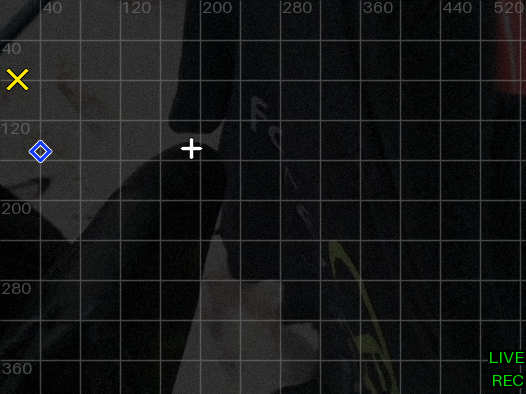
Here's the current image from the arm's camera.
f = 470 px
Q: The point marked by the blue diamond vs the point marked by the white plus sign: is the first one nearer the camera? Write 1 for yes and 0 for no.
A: 0
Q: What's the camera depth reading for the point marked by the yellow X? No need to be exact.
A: Roughly 108 centimeters
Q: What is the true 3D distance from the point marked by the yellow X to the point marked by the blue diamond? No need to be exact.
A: Roughly 21 centimeters
